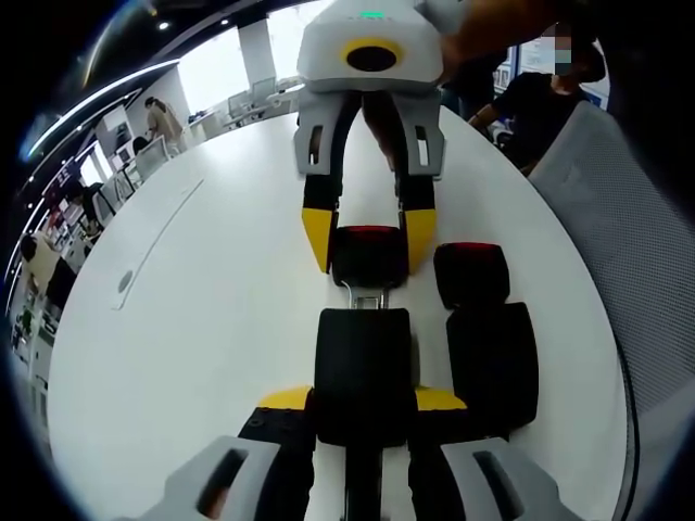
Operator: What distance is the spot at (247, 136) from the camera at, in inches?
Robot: Looks like 20 inches.
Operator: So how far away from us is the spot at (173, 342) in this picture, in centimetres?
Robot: Depth: 15 centimetres.
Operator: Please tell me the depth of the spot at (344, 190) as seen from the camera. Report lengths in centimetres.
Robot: The camera is 25 centimetres from the spot at (344, 190).
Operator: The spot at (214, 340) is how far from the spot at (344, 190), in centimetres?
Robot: That's roughly 21 centimetres.
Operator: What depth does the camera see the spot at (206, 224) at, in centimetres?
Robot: Looks like 25 centimetres.
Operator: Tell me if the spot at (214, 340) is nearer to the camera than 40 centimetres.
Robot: Yes.
